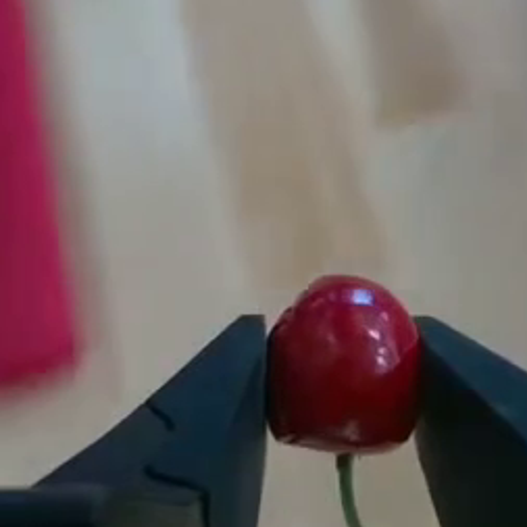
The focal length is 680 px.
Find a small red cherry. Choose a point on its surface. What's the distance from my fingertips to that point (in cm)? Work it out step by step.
Where the fingertips would meet: pixel (354, 348), depth ≈ 10.9 cm
Small red cherry: pixel (344, 342), depth ≈ 9.0 cm
Ahead = object depth - fingertip depth = 9.0 - 10.9 = -1.9 cm
Right of the fingertips ≈ -0.3 cm
Down from the fingertips ≈ -0.4 cm
Total distance = √(ahead² + right² + down²) = √((-1.9)² + (-0.3)² + (-0.4)²) = 2.0 cm
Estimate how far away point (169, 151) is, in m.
0.216
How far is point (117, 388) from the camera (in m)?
0.192
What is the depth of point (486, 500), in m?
0.076
